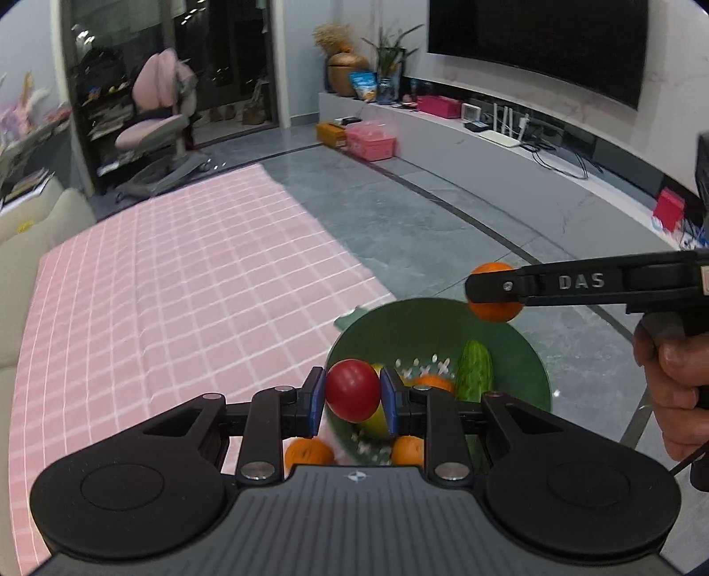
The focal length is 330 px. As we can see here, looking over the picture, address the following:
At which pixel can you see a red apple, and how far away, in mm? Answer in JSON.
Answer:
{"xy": [353, 389], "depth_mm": 135}

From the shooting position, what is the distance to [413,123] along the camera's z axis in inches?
67.14

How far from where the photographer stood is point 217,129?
9.360 feet

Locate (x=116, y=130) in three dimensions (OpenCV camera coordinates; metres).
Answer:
(-1.737, -1.193, 1.687)

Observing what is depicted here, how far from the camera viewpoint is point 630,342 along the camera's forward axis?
33.97 inches

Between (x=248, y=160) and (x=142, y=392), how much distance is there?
2037 millimetres

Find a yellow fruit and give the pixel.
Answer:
[376, 421]

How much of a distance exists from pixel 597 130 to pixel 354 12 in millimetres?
1966

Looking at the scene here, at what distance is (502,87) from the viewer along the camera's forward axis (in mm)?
1357

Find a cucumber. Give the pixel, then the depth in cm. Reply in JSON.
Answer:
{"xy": [475, 371], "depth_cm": 28.4}

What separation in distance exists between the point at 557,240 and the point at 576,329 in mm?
517

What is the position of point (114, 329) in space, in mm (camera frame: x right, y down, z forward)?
(-363, 50, 396)

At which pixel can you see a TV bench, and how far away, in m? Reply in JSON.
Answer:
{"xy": [473, 159], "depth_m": 1.478}

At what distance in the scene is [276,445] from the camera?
2.77 inches

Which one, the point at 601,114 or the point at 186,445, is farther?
the point at 601,114

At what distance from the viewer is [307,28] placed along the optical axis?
6.747 feet

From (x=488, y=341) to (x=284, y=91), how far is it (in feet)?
9.327

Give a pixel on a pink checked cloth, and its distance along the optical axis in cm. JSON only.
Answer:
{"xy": [177, 288], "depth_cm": 46.2}

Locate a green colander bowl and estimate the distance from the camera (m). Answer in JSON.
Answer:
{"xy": [398, 319], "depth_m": 0.327}

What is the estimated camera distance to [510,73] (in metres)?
1.266

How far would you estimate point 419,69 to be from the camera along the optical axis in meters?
1.744

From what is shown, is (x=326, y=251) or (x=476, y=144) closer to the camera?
(x=326, y=251)

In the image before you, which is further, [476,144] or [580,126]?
[476,144]
